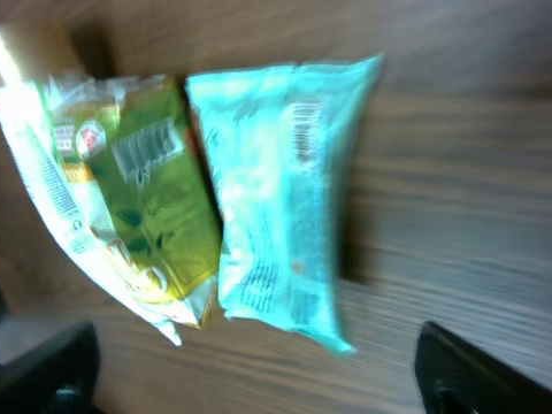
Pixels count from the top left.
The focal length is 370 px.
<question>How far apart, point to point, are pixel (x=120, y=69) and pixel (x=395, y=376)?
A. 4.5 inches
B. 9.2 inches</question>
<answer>B</answer>
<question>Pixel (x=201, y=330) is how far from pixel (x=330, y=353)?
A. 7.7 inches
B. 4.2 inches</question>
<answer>B</answer>
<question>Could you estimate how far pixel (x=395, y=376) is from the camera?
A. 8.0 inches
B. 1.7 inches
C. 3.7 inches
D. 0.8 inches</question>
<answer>A</answer>
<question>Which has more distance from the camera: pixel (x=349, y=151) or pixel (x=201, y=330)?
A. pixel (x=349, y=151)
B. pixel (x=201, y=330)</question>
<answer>B</answer>
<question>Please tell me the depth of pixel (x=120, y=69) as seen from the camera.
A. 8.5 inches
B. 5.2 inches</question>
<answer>A</answer>
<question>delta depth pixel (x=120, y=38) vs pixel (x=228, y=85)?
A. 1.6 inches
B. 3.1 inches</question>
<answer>A</answer>
